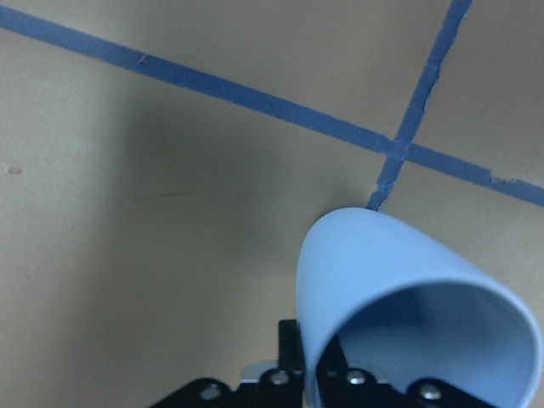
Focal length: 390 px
Input: Find the depth of the spot at pixel (x=201, y=96).
Options: 11 in | 8 in
Output: 8 in
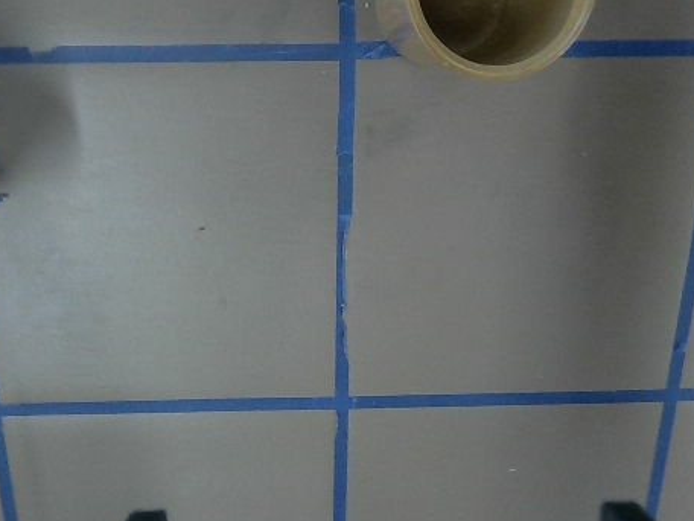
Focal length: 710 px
Input: Find the depth of the spot at pixel (x=282, y=454).
Options: 11 in | 20 in | 5 in | 3 in
Output: 20 in
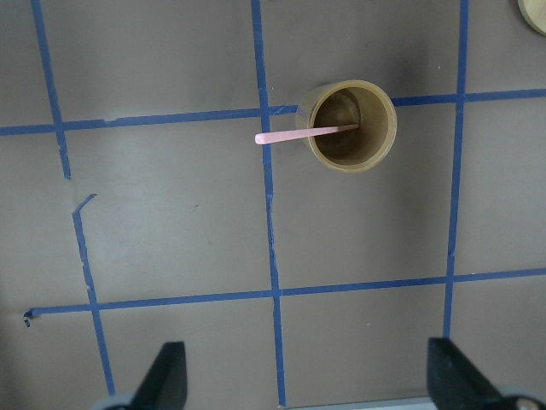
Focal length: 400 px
Input: Find the depth of the spot at pixel (x=295, y=196).
Options: 7 in | 4 in | 12 in | 20 in
Output: 20 in
